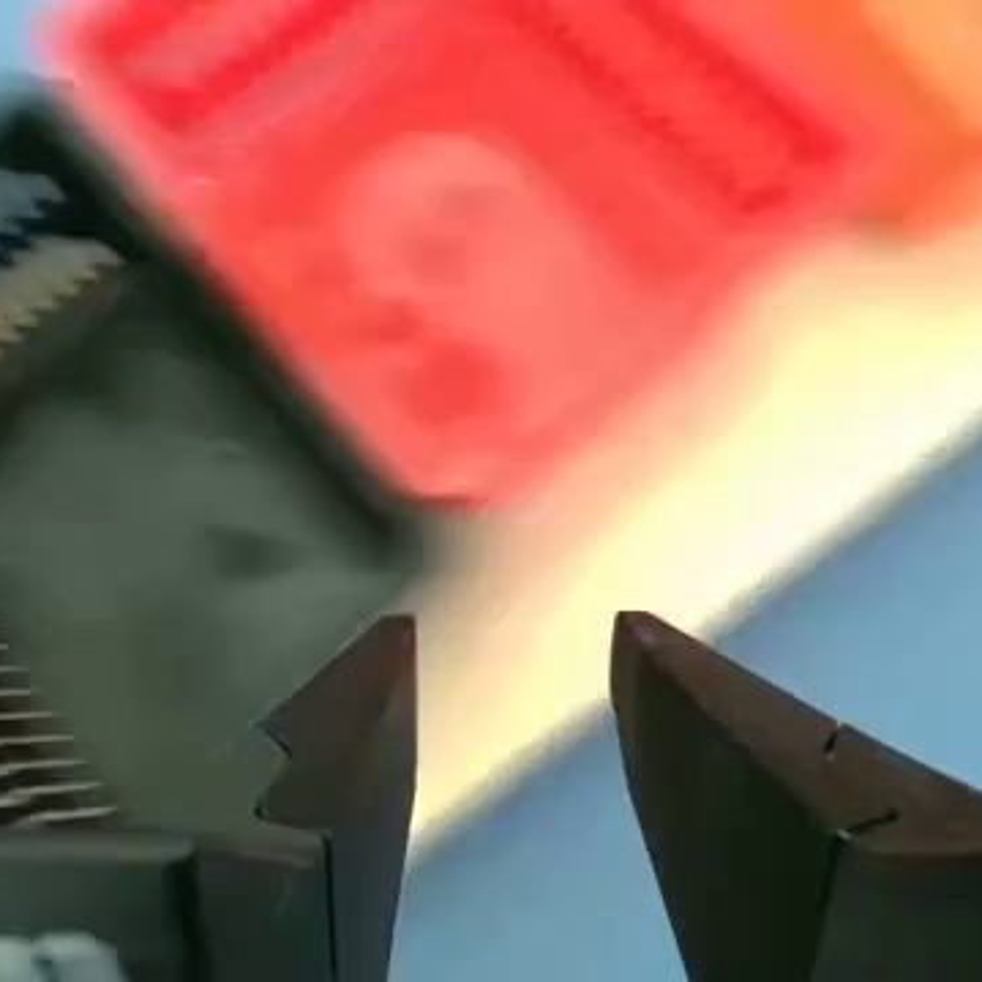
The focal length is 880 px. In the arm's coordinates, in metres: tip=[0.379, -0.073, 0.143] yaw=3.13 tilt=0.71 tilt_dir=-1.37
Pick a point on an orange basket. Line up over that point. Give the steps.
Orange basket: at (972, 85)
Spot straight below the gripper: (552, 719)
Offset right in the image ≈ 0.099 m
Offset up in the image ≈ 0.131 m
Image right, in the arm's axes = (cos(yaw), sin(yaw)) = (cos(3.13), sin(3.13)) = (-1.000, 0.012)
Image up, in the arm's axes = (-sin(yaw), cos(yaw)) = (-0.012, -1.000)
Move = offset right × image right + offset up × image up = 0.099 × (-1.000, 0.012) + 0.131 × (-0.012, -1.000) = (-0.101, -0.130) m
New position = tip + move = (0.379, -0.073) + (-0.101, -0.130) = (0.278, -0.203) m
Distance to move = √((-0.101)² + (-0.130)²) = 0.165 m
Lined up to begin with (within 0.02 m)? 0.165 ≥ 0.02, so no
